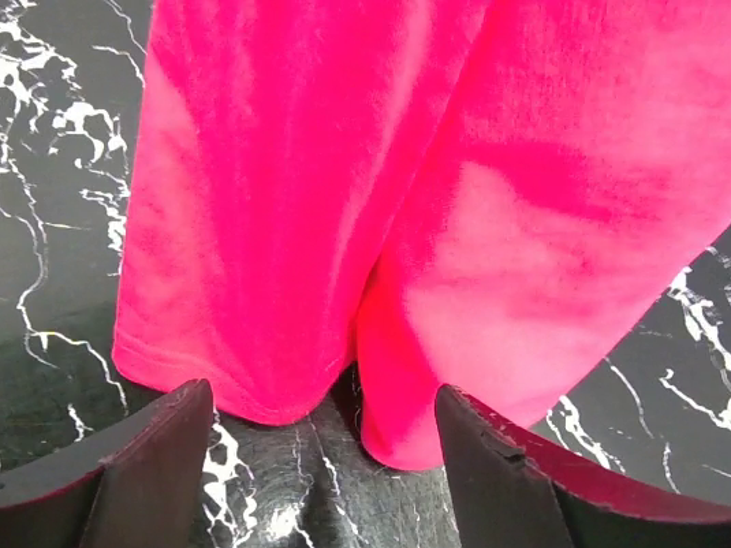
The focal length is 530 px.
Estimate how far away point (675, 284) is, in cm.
33.7
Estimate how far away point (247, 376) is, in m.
0.228
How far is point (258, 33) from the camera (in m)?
0.139
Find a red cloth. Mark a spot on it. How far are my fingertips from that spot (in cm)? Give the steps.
Where the fingertips would meet: pixel (323, 402), depth ≈ 14.9 cm
Red cloth: pixel (432, 192), depth ≈ 16.7 cm
Ahead = object depth - fingertip depth = 16.7 - 14.9 = 1.8 cm
Right of the fingertips ≈ 3.4 cm
Down from the fingertips ≈ -6.3 cm
Total distance = sqrt(ahead^2 + right^2 + down^2) = sqrt(1.8^2 + 3.4^2 + (-6.3)^2) = 7.4 cm
